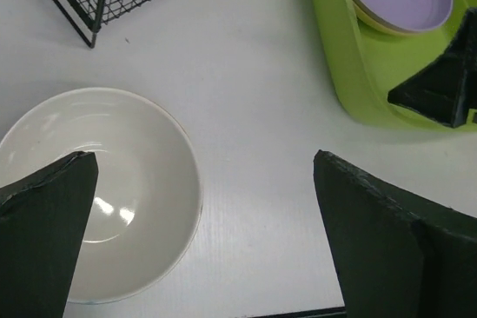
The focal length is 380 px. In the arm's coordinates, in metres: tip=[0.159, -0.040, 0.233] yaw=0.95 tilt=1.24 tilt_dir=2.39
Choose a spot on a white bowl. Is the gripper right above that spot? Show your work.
White bowl: at (122, 197)
Where the gripper would land: (124, 207)
Offset right in the picture ≈ -0.002 m
Offset up in the picture ≈ 0.008 m
Picture right, in the arm's axes = (cos(yaw), sin(yaw)) = (cos(0.95), sin(0.95)) = (0.582, 0.813)
Picture up, in the arm's axes = (-sin(yaw), cos(yaw)) = (-0.813, 0.582)
Move = offset right × picture right + offset up × picture up = -0.002 × (0.582, 0.813) + 0.008 × (-0.813, 0.582) = (-0.008, 0.003) m
Target = tip + move = (0.159, -0.040) + (-0.008, 0.003) = (0.151, -0.037) m
Distance to move = √((-0.008)² + 0.003²) = 0.009 m
Lined up (within 0.02 m)? 0.009 < 0.02, so yes
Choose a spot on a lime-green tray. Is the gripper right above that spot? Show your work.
Lime-green tray: at (347, 49)
Where the gripper would land: (124, 207)
Offset right in the picture ≈ 0.222 m
Offset up in the picture ≈ 0.172 m
Picture right, in the arm's axes = (cos(yaw), sin(yaw)) = (cos(0.95), sin(0.95)) = (0.582, 0.813)
Picture up, in the arm's axes = (-sin(yaw), cos(yaw)) = (-0.813, 0.582)
Move = offset right × picture right + offset up × picture up = 0.222 × (0.582, 0.813) + 0.172 × (-0.813, 0.582) = (-0.011, 0.281) m
Target = tip + move = (0.159, -0.040) + (-0.011, 0.281) = (0.148, 0.241) m
Distance to move = √((-0.011)² + 0.281²) = 0.281 m
Lined up (within 0.02 m)? 0.281 ≥ 0.02, so no
